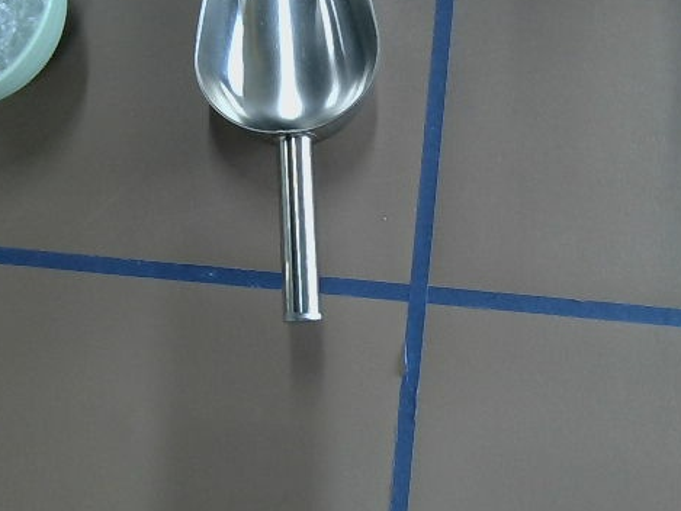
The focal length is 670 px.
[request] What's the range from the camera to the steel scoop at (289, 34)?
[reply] about 0.368 m
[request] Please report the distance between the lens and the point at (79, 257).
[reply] about 0.393 m
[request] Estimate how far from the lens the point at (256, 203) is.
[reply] about 0.388 m
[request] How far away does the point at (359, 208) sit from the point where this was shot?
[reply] about 0.384 m
